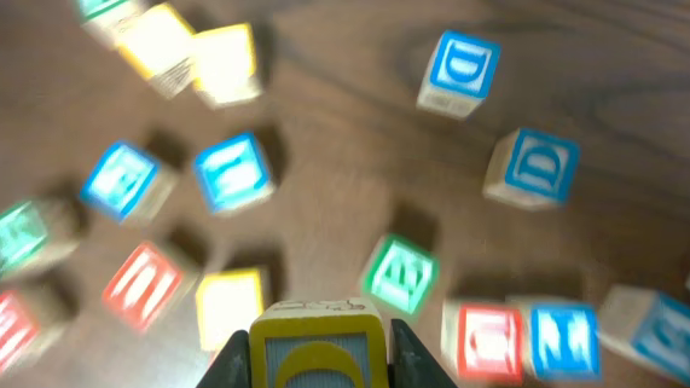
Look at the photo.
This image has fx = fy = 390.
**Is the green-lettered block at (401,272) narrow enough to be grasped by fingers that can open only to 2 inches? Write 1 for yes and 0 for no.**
1

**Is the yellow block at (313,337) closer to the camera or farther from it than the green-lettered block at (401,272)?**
Closer

